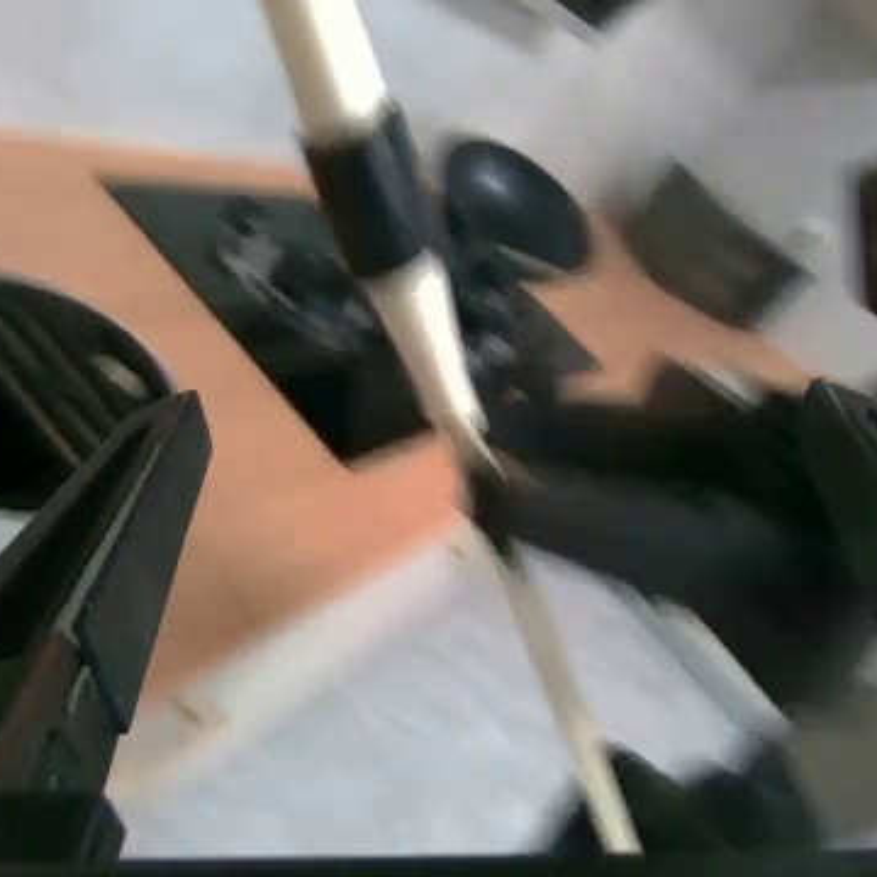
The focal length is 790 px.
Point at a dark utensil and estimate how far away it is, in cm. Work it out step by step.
Pixel: (512, 208)
Opposite edges: (444, 178), (585, 224)
Apparent span = sqrt((585 - 444)^2 + (224 - 178)^2) = 148 px
Real span ≈ 23.6 cm
Distance = focal length * real span / apparent span = 790 * 23.6 / 148 = 126.0 cm
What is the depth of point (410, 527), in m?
0.73
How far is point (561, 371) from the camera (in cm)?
111.9
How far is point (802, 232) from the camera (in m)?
1.51
